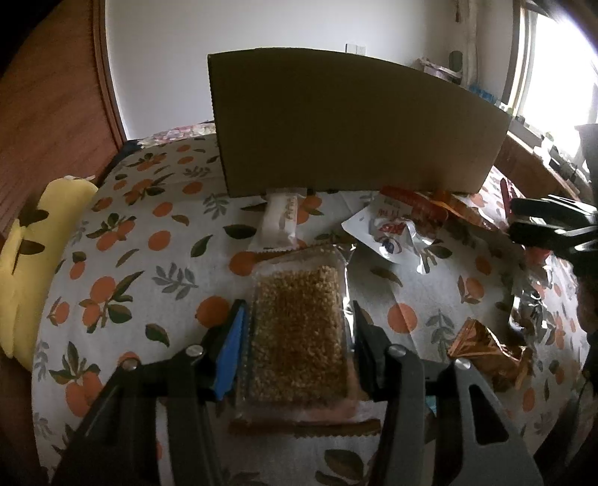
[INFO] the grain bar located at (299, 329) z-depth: 9.6 cm.
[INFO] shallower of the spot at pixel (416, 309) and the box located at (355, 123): The spot at pixel (416, 309).
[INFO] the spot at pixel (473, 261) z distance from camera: 15.7 cm.
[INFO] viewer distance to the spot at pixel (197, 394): 5.4 cm.
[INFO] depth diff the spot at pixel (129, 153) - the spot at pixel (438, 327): 52.5 cm.
